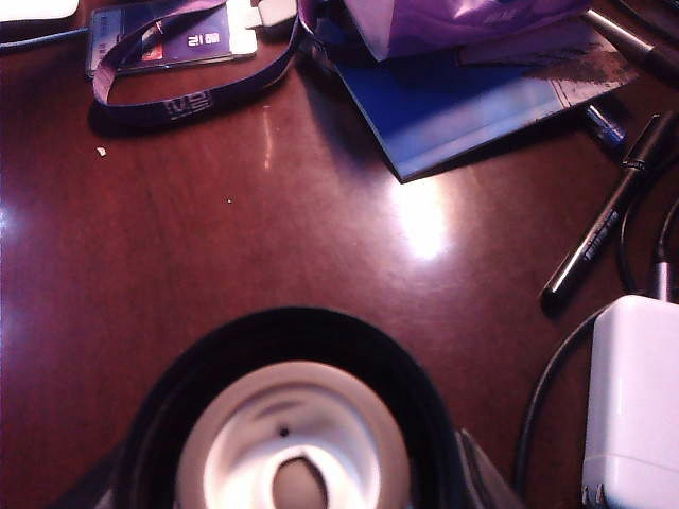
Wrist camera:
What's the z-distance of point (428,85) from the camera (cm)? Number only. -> 27.6
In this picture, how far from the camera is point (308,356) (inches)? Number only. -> 4.1
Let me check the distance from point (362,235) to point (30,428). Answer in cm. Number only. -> 16.3
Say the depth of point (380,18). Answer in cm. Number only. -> 25.1
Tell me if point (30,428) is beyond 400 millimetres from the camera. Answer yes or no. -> No
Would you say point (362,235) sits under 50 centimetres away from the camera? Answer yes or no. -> Yes
